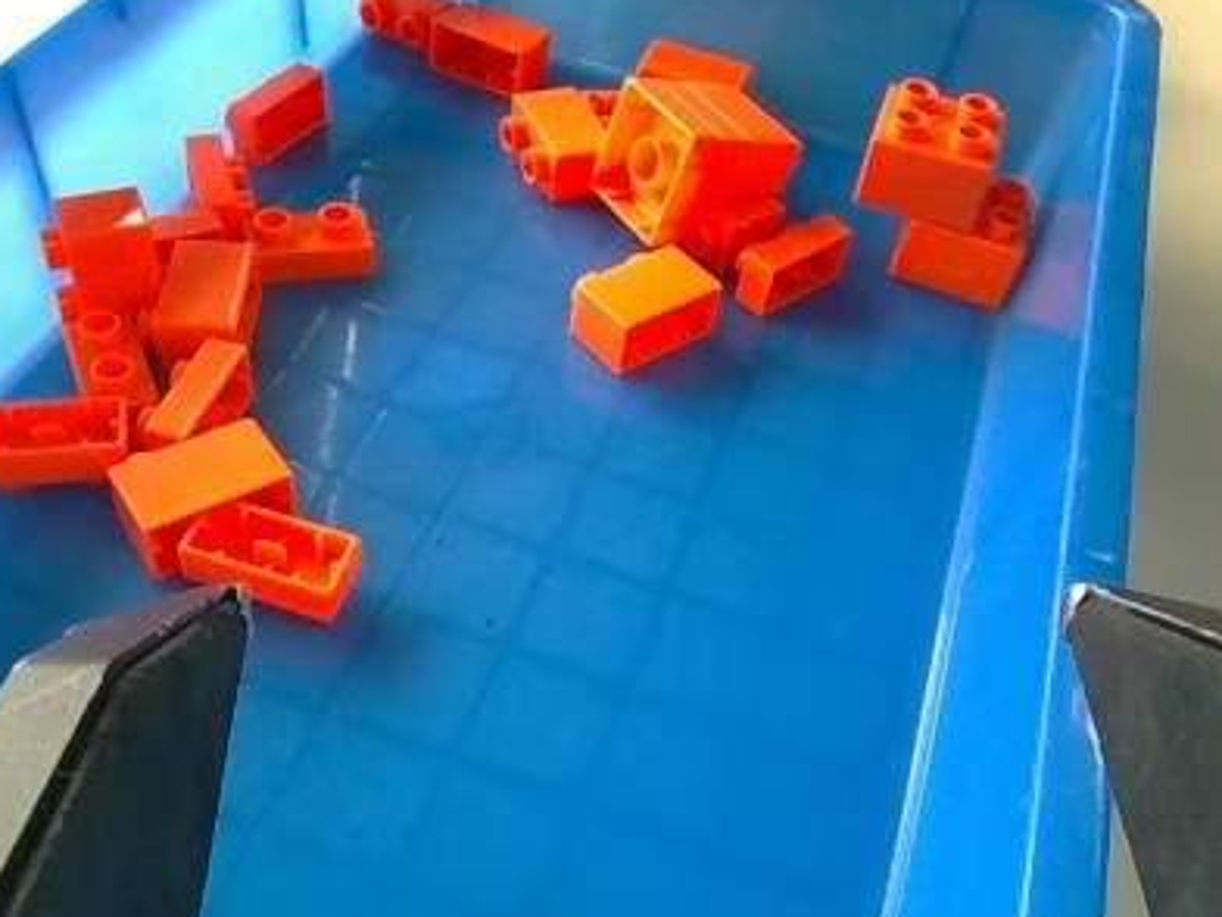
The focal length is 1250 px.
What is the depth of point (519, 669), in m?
0.226
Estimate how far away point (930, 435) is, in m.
0.276
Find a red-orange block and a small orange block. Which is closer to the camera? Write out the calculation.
Red-orange block: at (51, 441), depth ≈ 23.2 cm
Small orange block: at (646, 307), depth ≈ 27.3 cm
Comparison: 23.2 < 27.3
Closer to the camera: red-orange block
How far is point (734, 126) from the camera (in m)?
0.292
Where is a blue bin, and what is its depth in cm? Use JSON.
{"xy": [656, 884], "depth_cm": 20.1}
